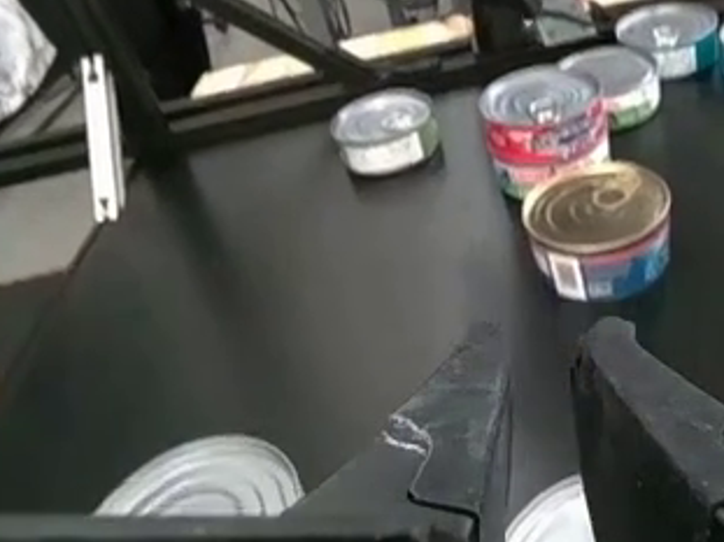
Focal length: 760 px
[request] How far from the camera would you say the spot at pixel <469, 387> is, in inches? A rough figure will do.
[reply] Approximately 3in.
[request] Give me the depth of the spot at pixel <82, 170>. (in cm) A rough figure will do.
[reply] Approximately 80cm.
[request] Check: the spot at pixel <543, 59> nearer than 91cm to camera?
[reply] Yes.
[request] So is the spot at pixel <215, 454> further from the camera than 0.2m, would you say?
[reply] Yes.
